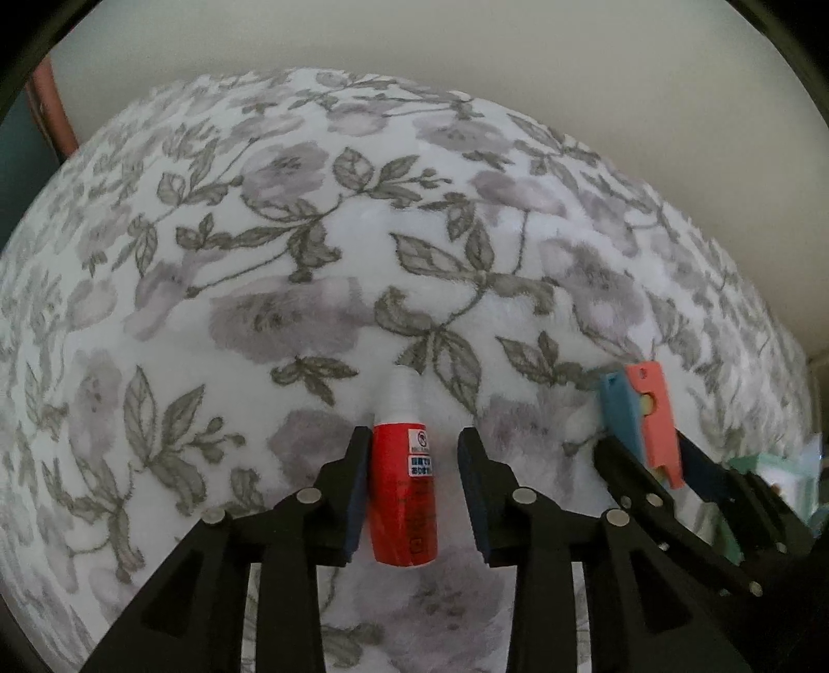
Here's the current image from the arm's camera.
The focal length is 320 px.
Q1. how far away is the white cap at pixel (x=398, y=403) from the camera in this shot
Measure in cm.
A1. around 11.5 cm

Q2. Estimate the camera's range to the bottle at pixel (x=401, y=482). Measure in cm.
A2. around 10.1 cm

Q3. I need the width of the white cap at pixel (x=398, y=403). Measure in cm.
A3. around 1.5 cm

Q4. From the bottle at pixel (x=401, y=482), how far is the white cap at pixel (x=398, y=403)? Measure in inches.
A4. around 1.1 in

